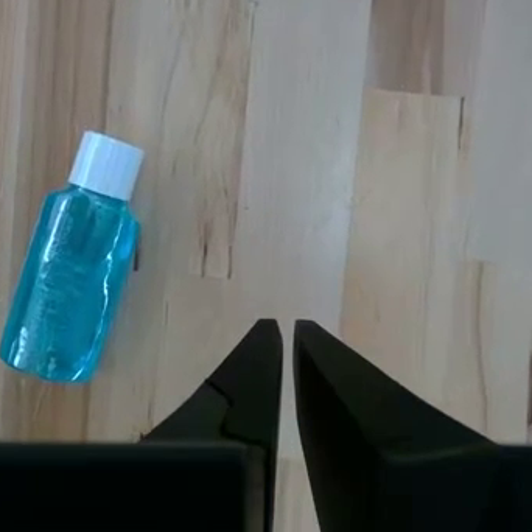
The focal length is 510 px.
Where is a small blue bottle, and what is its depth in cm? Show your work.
Position in the image: (77, 265)
Edges: (40, 377), (119, 140)
Apparent size = √((119 − 40)² + (377 − 140)²) = 250 px
Physical size ≈ 9.1 cm
Distance = focal length × physical size / apparent size = 510 × 9.1 / 250 = 18.6 cm
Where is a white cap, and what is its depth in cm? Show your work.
Position in the image: (108, 159)
Edges: (76, 155), (137, 175)
Apparent size = √((137 − 76)² + (175 − 155)²) = 64 px
Physical size ≈ 2.2 cm
Distance = focal length × physical size / apparent size = 510 × 2.2 / 64 = 17.5 cm
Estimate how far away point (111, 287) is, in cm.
18.7
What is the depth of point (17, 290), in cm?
18.5
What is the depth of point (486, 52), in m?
0.193
